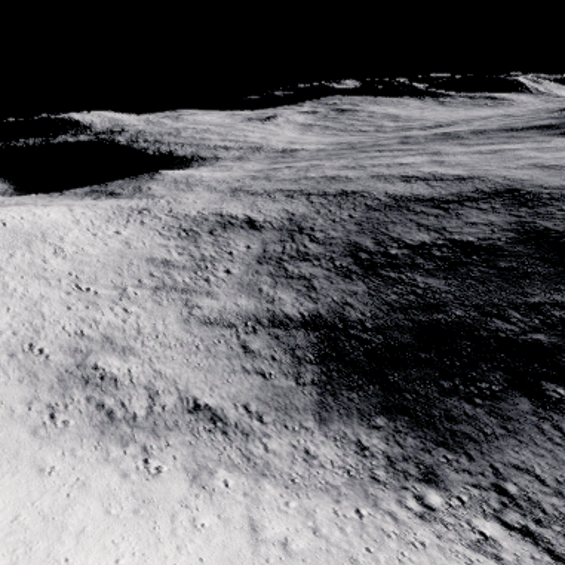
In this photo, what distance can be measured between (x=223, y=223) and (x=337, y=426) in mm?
45426

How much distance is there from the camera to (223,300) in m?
52.8

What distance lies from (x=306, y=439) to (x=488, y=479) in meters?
12.5

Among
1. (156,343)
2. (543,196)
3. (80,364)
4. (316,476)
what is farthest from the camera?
(543,196)

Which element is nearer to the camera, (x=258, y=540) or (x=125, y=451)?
(x=258, y=540)

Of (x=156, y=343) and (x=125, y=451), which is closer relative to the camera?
(x=125, y=451)

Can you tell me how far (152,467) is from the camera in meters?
33.2

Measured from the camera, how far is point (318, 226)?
71200 mm

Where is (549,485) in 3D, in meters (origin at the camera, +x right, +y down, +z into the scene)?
(15.24, 11.40, 27.14)

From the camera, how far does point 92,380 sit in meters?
40.2

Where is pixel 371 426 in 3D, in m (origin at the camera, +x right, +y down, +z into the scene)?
(6.69, 10.27, 35.83)

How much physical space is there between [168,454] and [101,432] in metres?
5.02

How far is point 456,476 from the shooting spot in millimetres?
29801

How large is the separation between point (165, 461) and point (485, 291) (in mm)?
33130

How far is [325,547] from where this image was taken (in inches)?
1026

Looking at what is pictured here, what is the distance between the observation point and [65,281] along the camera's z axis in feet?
176

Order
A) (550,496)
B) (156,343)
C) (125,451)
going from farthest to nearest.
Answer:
(156,343)
(125,451)
(550,496)

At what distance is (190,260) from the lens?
61.9 metres

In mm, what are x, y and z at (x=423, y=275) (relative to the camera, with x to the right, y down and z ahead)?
(16267, -956, 53180)

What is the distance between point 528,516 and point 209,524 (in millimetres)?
17022

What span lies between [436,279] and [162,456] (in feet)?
107

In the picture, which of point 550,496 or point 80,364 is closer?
point 550,496

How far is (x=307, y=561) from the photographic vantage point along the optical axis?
25174 mm
